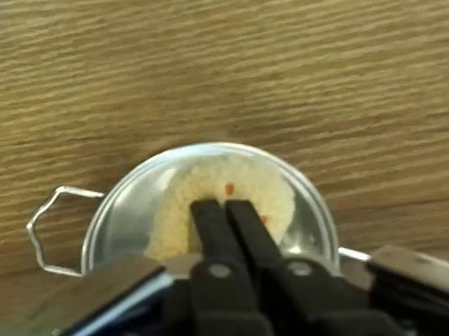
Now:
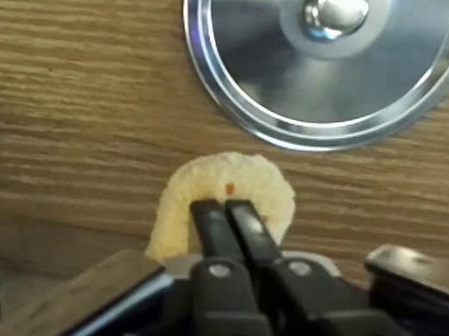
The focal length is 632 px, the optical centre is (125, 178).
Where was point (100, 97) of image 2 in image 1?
[409, 85]
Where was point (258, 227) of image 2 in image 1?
on the gripper
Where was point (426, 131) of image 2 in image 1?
out of view
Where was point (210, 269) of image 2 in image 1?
on the gripper
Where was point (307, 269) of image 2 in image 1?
on the gripper
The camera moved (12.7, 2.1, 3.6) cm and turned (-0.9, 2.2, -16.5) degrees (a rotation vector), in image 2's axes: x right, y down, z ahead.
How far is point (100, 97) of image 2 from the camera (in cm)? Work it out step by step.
Match in image 1: (409, 85)
Lens distortion: small
Without the rotation = (409, 85) rotated by (0.9, -2.2, 16.5) degrees = (397, 156)
Disparity in x = 397 − 100 = 297 px
Pixels from centre = 397 − 125 = 272 px
Depth = (focal length × move right − pixels from centre × move ahead) ÷ disparity = (632 × 12.7 − 272 × 3.6) ÷ 297 = (8026.4 − 979.2) ÷ 297 = 7047.2 ÷ 297 = 23.7 cm
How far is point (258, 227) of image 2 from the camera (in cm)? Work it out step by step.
Match in image 1: it moves with the camera, so can't triangulate
Depth by eye ≈ 15.0 cm
